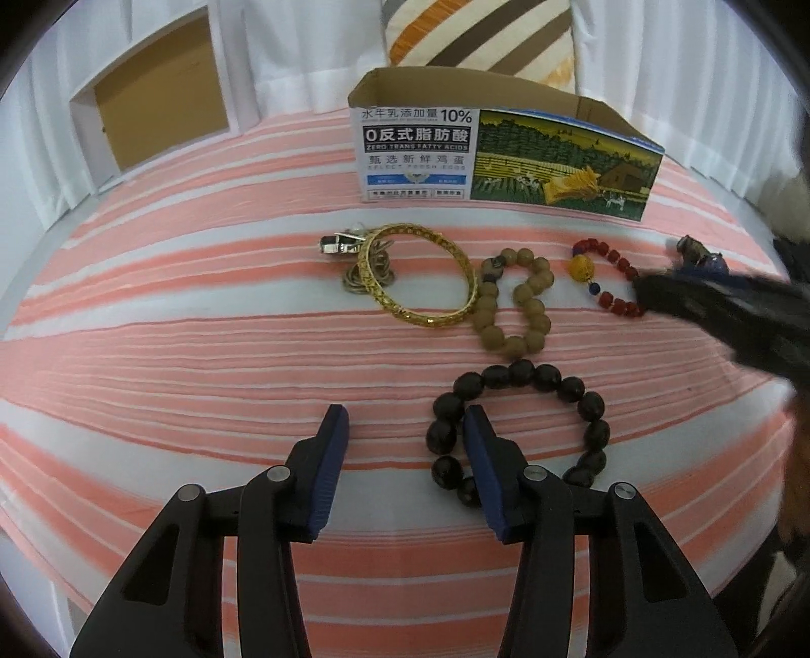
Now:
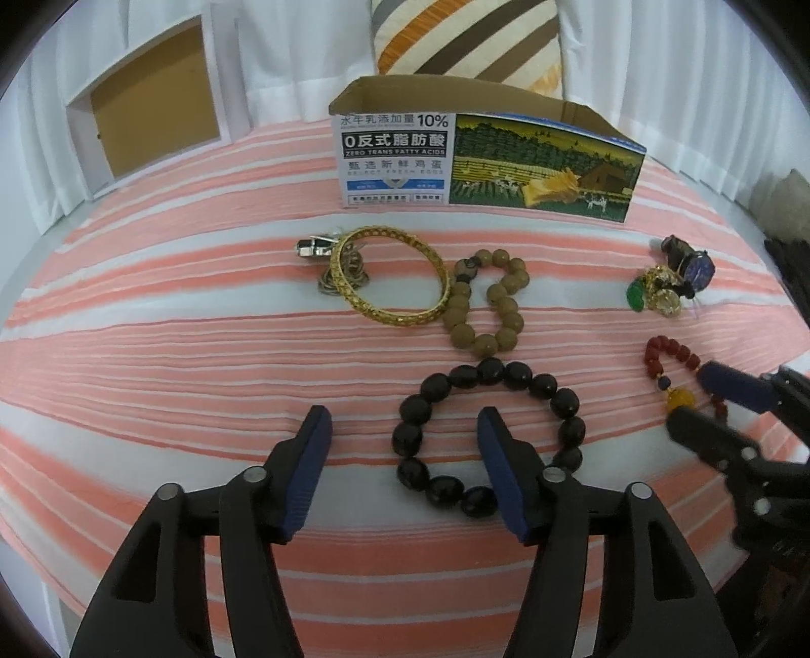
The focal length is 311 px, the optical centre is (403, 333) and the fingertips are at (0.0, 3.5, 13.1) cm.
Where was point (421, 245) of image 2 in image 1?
[447, 243]
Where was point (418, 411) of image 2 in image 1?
[450, 408]
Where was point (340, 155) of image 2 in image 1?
[361, 148]
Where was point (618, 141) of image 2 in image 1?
[638, 141]
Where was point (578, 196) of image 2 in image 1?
[597, 194]
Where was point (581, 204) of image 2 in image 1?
[600, 202]
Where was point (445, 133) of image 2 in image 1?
[469, 129]
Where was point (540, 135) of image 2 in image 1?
[562, 133]
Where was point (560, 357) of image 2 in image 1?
[587, 359]
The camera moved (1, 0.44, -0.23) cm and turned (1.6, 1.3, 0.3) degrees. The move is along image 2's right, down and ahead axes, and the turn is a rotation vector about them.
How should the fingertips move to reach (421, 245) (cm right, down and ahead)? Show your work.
Match in image 1: (447, 243)
Lens distortion: small
Corrected for the turn = (447, 243) rotated by (-1.6, -1.3, -0.3) degrees = (439, 252)
Shift in x = 439 - 421 = 18 px
Pixels from centre = 439 - 403 = 36 px
Depth = (focal length × move right - pixels from centre × move ahead) / shift = (311 × 1 - 36 × (-0.23)) / 18 = (311 - (-8.28)) / 18 = 319.28 / 18 = 17.7 cm
Right of the camera = (x - centre x) × depth / focal length = (421 - 403) × 17.7 / 311 = 1.0 cm
Down from the camera = (y - centre y) × depth / focal length = (245 - 333) × 17.7 / 311 = -5.0 cm
Offset = (right, down, depth) - fingertips = (1.0, -5.0, 17.7) - (0.0, 3.5, 13.1) = (1.0, -8.5, 4.6) cm
Between the fingers? no
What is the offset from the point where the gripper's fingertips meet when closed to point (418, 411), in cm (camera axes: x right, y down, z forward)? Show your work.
Match in image 1: (450, 408)
Lens distortion: small
Corrected for the turn = (450, 408) rotated by (-1.6, -1.3, -0.3) degrees = (444, 417)
Shift in x = 444 - 418 = 26 px
Pixels from centre = 444 - 403 = 41 px
Depth = (focal length × move right - pixels from centre × move ahead) / shift = (311 × 1 - 41 × (-0.23)) / 26 = (311 - (-9.43)) / 26 = 320.43 / 26 = 12.3 cm
Right of the camera = (x - centre x) × depth / focal length = (418 - 403) × 12.3 / 311 = 0.6 cm
Down from the camera = (y - centre y) × depth / focal length = (411 - 333) × 12.3 / 311 = 3.1 cm
Offset = (right, down, depth) - fingertips = (0.6, 3.1, 12.3) - (0.0, 3.5, 13.1) = (0.6, -0.4, -0.8) cm
Between the fingers? yes
